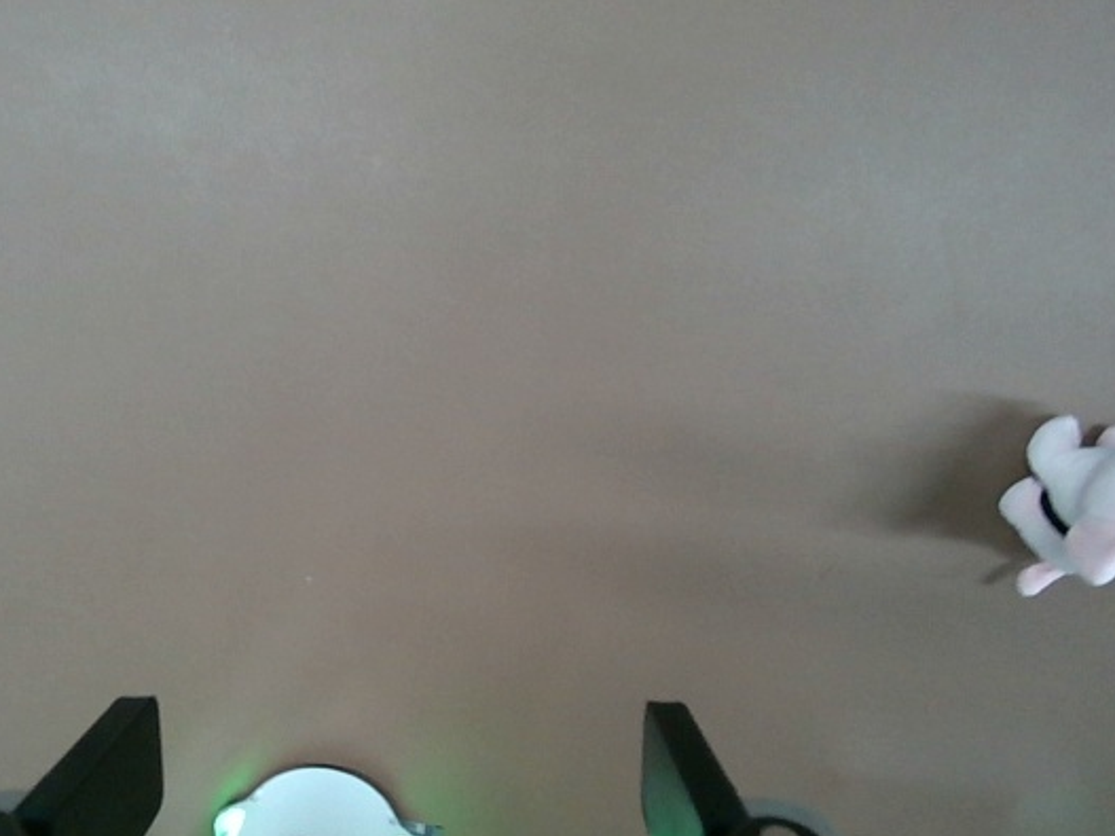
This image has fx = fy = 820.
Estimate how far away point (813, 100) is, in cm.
58.0
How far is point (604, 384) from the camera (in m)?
0.631
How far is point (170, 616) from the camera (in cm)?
68.9
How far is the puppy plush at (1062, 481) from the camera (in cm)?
62.0
